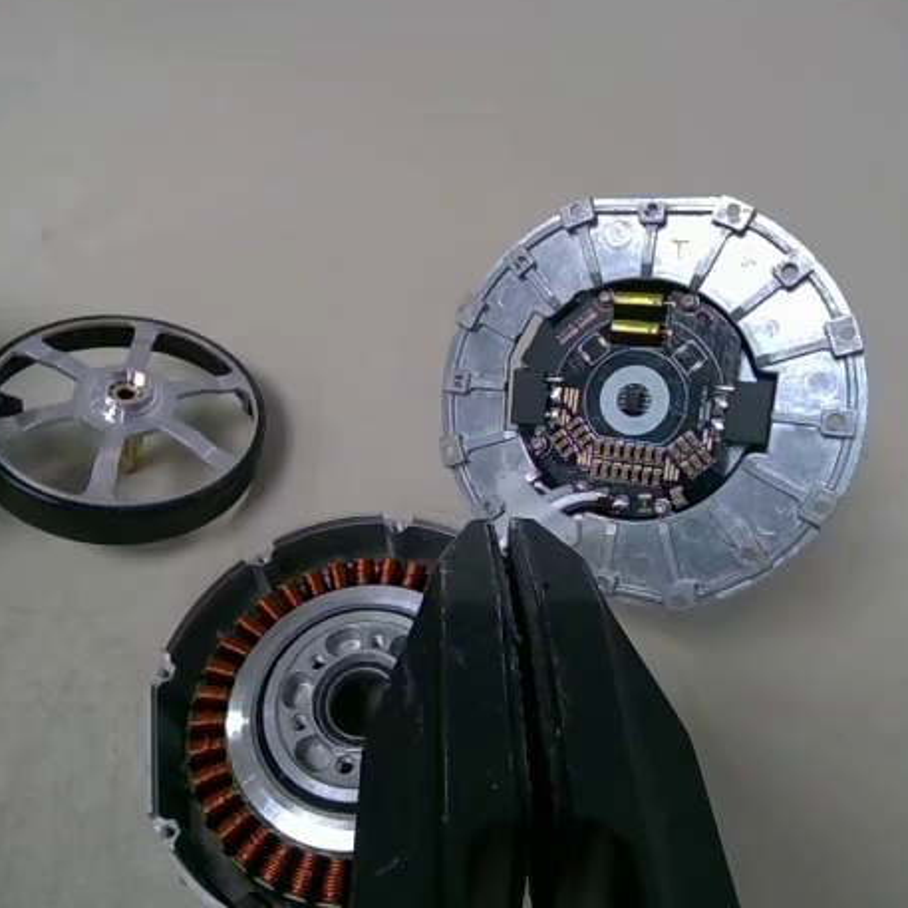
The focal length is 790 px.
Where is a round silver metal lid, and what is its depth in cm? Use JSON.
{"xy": [682, 559], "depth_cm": 16.3}
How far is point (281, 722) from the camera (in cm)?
15.9
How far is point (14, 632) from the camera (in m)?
0.19
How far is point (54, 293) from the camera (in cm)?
28.2
